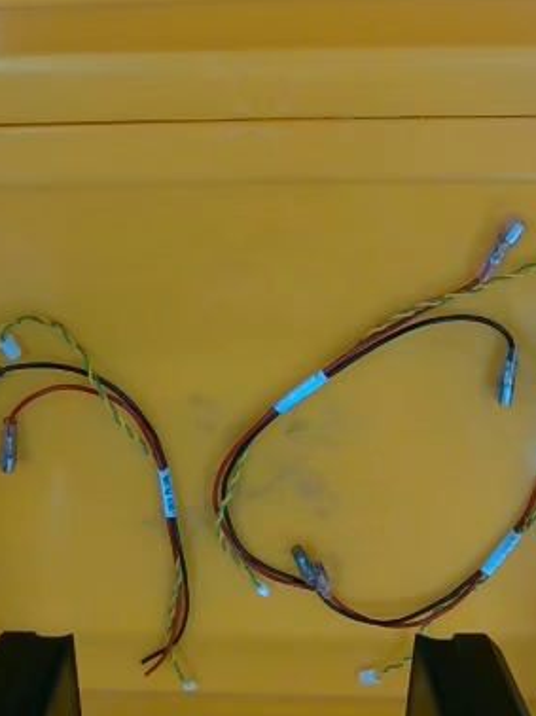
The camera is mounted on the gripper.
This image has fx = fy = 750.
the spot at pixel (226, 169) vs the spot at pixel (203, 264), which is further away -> The spot at pixel (203, 264)
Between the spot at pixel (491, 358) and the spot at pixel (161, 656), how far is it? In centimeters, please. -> Approximately 20.2 centimeters
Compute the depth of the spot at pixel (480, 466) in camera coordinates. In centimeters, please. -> Approximately 29.1 centimeters
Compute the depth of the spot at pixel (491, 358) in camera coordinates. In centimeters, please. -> Approximately 26.6 centimeters
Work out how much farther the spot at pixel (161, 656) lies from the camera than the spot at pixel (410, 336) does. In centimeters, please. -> Approximately 8.6 centimeters
